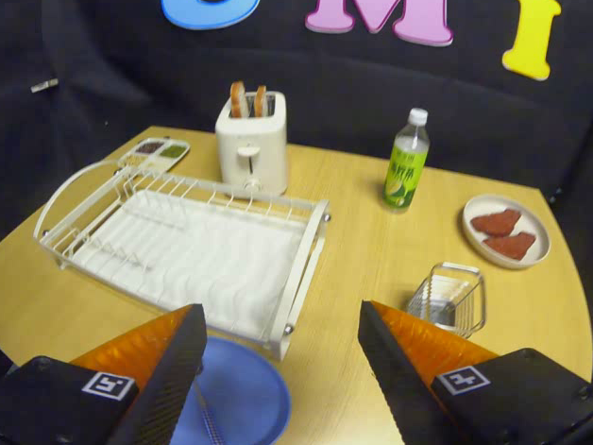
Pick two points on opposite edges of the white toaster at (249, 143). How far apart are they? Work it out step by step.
Actual size ≈ 11.3 cm
Edge pixels: (218, 144), (285, 142)
Size in the image = √((285 − 218)² + (144 − 142)²) = 67 px
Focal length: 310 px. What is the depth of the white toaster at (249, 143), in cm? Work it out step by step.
Depth = focal length × actual size ÷ size in the image = 310 × 11.3 ÷ 67 = 52.3 cm
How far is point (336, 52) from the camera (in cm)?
65.5
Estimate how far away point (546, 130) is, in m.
0.63
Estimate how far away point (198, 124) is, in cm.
86.3
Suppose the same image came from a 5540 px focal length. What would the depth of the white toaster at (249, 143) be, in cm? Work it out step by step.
Depth = focal length × actual size ÷ size in the image = 5540 × 11.3 ÷ 67 = 934.4 cm
